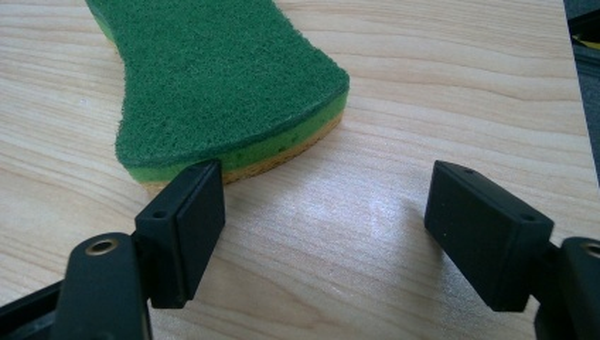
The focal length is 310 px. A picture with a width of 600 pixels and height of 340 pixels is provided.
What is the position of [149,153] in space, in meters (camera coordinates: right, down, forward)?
(-0.044, -0.005, 0.090)

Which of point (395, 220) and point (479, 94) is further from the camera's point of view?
point (479, 94)

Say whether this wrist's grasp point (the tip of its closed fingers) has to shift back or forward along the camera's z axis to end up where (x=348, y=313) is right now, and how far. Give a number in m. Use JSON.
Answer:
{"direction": "back", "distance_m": 0.019}

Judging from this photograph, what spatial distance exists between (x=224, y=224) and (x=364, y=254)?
4.8cm

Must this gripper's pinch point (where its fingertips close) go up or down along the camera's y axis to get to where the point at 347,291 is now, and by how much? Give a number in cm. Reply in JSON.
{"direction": "down", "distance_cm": 3.1}

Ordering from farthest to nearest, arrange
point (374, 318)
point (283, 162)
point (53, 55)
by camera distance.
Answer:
point (53, 55) > point (283, 162) > point (374, 318)

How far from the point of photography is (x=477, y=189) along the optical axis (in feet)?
0.24

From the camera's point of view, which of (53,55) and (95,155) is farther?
(53,55)

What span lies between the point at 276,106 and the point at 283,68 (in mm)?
16

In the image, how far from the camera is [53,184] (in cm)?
11.2

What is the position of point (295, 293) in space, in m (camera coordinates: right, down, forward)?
(-0.001, 0.039, 0.096)

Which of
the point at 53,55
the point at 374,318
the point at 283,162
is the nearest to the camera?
the point at 374,318

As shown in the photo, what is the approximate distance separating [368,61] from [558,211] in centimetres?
9.6

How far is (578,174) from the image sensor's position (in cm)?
11.6

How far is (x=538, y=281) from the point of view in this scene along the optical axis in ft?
0.20

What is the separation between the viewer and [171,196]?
6.8 cm

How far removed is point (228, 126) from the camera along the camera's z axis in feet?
0.31

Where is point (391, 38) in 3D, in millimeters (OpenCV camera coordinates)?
(45, -64, 151)

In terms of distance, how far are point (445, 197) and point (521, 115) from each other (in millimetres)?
78

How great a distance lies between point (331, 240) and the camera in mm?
104

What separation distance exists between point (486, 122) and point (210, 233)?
118 mm

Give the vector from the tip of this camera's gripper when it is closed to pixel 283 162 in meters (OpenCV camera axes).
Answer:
(-0.015, -0.009, 0.004)

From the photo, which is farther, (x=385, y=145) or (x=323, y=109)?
(x=385, y=145)

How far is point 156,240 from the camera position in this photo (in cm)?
6.1

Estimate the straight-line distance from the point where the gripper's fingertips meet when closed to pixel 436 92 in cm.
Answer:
7.0

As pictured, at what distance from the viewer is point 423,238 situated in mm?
104

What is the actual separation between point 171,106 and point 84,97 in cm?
6.4
